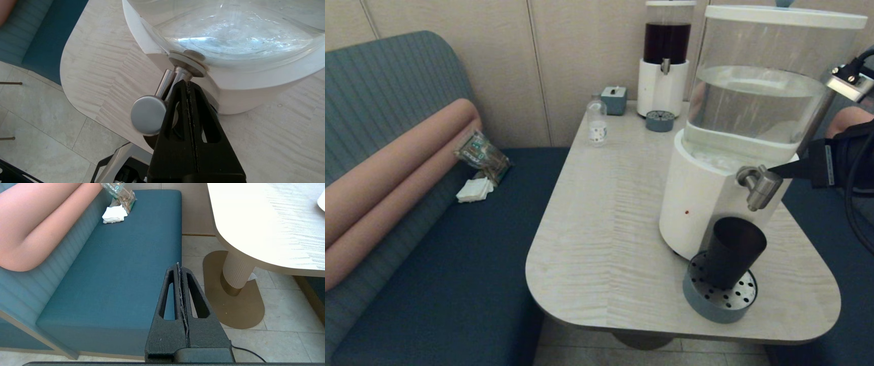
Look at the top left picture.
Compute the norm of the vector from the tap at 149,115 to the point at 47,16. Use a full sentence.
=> A straight line from the tap at 149,115 to the point at 47,16 would be 109.2cm long.
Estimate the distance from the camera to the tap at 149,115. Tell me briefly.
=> The scene depth at the tap at 149,115 is 10.7cm.
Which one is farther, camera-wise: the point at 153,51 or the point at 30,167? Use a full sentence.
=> Comparing the point at 30,167 and the point at 153,51, the more distant object is the point at 30,167.
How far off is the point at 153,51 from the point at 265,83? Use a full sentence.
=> The estimated distance from the point at 153,51 to the point at 265,83 is 8.7cm.
